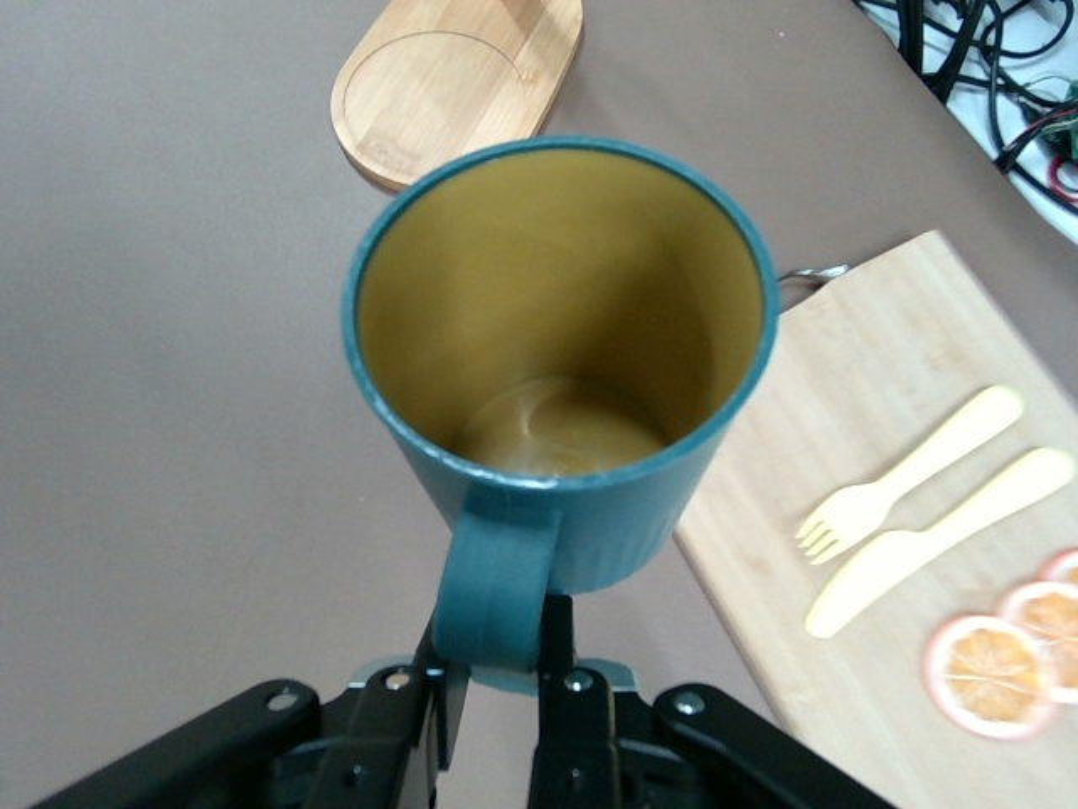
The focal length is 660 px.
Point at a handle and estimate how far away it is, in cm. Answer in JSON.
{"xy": [994, 408], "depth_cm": 36.6}
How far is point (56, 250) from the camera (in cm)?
39.9
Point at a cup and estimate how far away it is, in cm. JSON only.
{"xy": [560, 312], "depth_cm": 18.3}
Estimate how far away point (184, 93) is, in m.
0.436
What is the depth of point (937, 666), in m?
0.329
